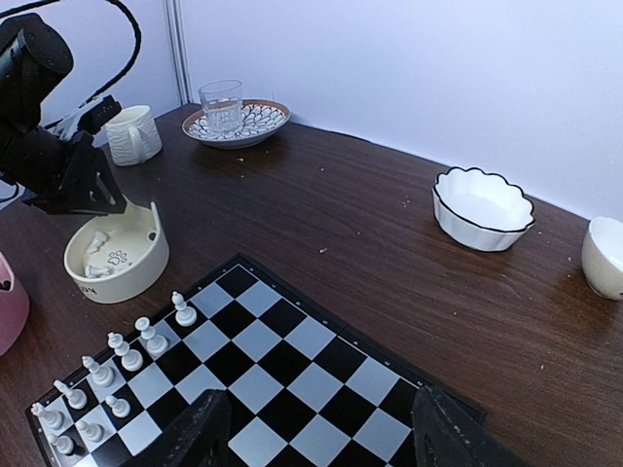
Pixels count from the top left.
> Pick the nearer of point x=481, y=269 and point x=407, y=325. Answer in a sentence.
Point x=407, y=325 sits closer.
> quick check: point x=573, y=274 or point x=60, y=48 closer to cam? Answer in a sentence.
It's point x=60, y=48.
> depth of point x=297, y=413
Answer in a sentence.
Its depth is about 21.6 centimeters.
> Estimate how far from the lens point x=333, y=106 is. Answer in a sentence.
It's roughly 61.5 centimeters from the lens.
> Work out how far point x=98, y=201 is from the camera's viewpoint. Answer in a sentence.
The camera is 27.7 centimeters from point x=98, y=201.
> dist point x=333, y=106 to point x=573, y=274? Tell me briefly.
Best guess: 50.8 centimeters.
